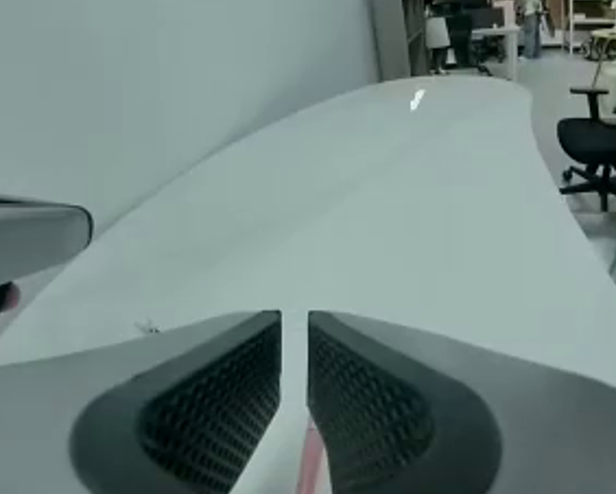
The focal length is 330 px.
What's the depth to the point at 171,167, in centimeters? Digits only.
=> 51.3
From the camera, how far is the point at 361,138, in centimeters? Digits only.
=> 54.6
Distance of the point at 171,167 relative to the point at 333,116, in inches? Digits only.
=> 13.8
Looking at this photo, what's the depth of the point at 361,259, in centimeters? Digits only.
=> 32.7
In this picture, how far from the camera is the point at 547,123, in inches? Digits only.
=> 99.2
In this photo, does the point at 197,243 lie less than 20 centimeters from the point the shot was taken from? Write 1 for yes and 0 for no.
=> 0
